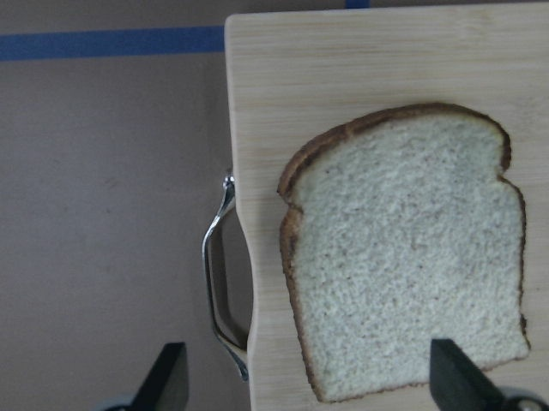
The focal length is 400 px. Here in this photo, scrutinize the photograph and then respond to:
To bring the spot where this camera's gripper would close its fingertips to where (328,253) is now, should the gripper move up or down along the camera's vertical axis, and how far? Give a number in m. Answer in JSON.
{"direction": "up", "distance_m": 0.036}

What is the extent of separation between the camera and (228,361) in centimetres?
22.2

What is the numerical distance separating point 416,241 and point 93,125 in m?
0.152

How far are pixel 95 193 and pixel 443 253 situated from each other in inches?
6.39

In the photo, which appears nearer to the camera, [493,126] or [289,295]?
[493,126]

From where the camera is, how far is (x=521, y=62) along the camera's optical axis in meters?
0.159

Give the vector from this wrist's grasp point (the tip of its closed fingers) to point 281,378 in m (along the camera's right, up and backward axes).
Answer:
(-0.009, -0.034, -0.050)

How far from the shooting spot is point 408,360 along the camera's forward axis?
0.207 metres

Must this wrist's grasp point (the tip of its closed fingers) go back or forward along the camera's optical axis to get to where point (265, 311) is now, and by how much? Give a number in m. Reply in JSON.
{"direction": "forward", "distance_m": 0.035}

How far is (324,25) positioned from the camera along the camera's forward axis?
0.153m

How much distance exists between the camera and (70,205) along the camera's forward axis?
18.7 cm

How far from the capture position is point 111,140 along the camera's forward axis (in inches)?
6.97

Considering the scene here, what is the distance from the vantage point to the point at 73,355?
0.217m

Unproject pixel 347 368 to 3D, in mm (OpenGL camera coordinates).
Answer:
(37, -84, -205)

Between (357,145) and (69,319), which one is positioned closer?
(357,145)

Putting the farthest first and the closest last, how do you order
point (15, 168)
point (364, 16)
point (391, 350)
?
point (391, 350)
point (15, 168)
point (364, 16)

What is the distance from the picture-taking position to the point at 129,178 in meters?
0.183

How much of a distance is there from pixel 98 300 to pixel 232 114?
121 mm

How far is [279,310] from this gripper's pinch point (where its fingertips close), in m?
0.038

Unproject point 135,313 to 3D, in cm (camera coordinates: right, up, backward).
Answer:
(-7.4, -5.7, -20.9)

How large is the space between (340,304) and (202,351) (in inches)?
3.30

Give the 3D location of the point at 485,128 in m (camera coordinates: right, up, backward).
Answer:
(0.085, 0.032, -0.163)

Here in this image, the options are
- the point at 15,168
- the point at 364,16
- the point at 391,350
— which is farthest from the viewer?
the point at 391,350

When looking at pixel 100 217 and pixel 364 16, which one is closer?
pixel 364 16

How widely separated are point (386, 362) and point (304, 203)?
0.330ft

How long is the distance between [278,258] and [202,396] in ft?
0.349

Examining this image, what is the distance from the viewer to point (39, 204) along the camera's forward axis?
0.186m
